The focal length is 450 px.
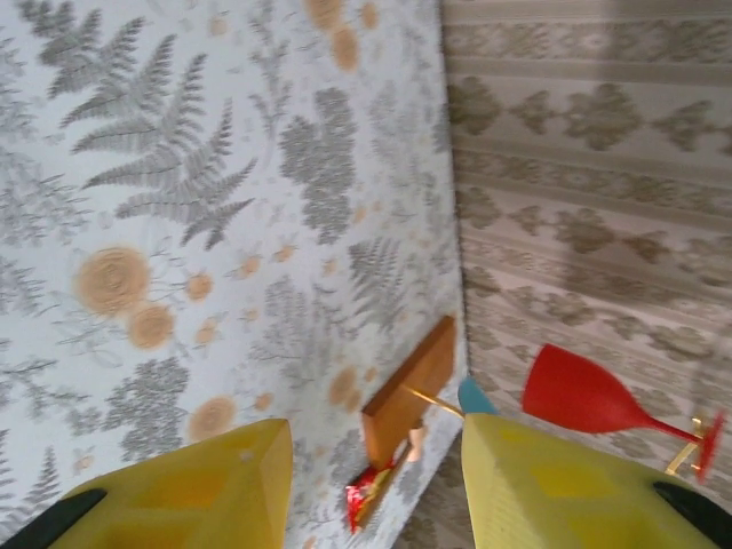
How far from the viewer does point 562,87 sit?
431 millimetres

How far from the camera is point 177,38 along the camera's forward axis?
243 mm

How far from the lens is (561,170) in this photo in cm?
48.9

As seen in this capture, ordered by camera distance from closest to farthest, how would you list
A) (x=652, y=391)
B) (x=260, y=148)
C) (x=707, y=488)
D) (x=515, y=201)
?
(x=260, y=148) → (x=515, y=201) → (x=652, y=391) → (x=707, y=488)

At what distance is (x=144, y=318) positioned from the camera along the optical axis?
0.907ft

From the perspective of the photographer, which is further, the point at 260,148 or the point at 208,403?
the point at 208,403

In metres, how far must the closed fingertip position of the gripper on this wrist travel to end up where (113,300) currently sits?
0.223

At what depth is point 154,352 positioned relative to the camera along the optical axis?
0.948ft

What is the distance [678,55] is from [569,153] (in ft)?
0.417

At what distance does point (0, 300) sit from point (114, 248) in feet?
0.187

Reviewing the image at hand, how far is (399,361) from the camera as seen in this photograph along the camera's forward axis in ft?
1.956

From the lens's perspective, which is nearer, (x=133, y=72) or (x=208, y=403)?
(x=133, y=72)

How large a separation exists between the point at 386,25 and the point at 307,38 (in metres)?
0.097

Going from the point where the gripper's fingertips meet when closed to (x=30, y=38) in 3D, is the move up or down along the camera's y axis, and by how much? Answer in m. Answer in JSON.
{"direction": "up", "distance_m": 0.138}

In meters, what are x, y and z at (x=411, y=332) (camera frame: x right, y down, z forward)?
(0.055, 0.076, 0.596)

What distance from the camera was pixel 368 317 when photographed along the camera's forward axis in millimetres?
498

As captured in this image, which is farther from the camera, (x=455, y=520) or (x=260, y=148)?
(x=455, y=520)

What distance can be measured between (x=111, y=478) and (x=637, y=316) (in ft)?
2.032

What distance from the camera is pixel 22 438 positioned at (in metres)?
0.238

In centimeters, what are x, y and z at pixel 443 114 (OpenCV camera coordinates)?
(8.2, -18.0, 49.9)

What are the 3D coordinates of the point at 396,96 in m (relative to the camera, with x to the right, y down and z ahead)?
(0.025, -0.168, 0.418)

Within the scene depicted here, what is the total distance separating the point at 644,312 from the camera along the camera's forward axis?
21.63 inches

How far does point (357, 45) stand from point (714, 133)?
0.317 meters

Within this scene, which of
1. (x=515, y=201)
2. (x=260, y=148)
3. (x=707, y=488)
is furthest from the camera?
(x=707, y=488)

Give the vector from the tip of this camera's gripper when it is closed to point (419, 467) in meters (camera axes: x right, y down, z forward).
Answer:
(0.086, 0.309, 0.701)

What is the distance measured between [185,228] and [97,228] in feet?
0.173

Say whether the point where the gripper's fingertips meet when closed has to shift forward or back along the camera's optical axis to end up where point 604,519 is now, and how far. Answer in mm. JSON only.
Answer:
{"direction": "back", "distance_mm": 35}
